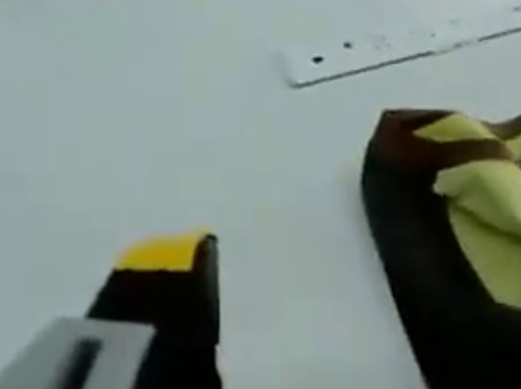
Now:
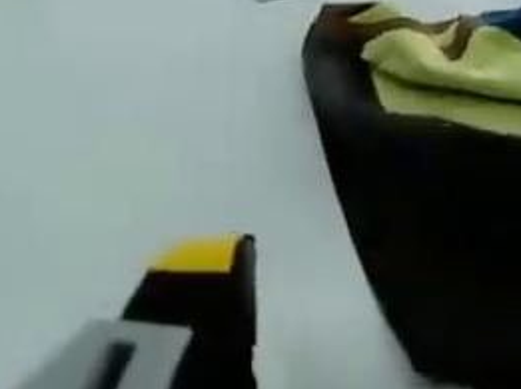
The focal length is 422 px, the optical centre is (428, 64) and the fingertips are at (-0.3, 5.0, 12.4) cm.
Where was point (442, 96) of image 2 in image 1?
out of view
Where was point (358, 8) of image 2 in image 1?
[425, 119]
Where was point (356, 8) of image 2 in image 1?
[422, 118]
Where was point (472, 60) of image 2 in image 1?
out of view
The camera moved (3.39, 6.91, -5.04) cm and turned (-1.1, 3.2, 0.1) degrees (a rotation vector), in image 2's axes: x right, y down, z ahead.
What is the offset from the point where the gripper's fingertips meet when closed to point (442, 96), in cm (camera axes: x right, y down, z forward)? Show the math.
In image 1: out of view, so can't triangulate
Estimated depth ≈ 24.3 cm
Right of the camera = (x − centre x) × depth ÷ focal length = (442 − 428) × 24.3 ÷ 422 = 0.8 cm
Down from the camera = (y − centre y) × depth ÷ focal length = (96 − 64) × 24.3 ÷ 422 = 1.8 cm
From the fingertips = (right, down, depth) − fingertips = (0.8, 1.8, 24.3) − (-0.3, 5.0, 12.4) = (1.1, -3.2, 11.9) cm
Between the fingers? no
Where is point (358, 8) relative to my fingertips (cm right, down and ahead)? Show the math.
In image 1: (425, 119)
Lens distortion: small
Without the rotation = (425, 119) rotated by (1.1, -3.2, -0.1) degrees = (402, 111)
Disparity in y = 111 − 8 = 103 px
Pixels from centre = 111 − 64 = 47 px
Depth = (focal length × move down − pixels from centre × move ahead) ÷ disparity = (422 × 6.91 − 47 × (-5.04)) ÷ 103 = (2916.02 − (-236.88)) ÷ 103 = 3152.9 ÷ 103 = 30.6 cm
Right of the camera = (x − centre x) × depth ÷ focal length = (358 − 428) × 30.6 ÷ 422 = -5.1 cm
Down from the camera = (y − centre y) × depth ÷ focal length = (8 − 64) × 30.6 ÷ 422 = -4.1 cm
From the fingertips = (right, down, depth) − fingertips = (-5.1, -4.1, 30.6) − (-0.3, 5.0, 12.4) = (-4.8, -9.1, 18.2) cm
Between the fingers? no
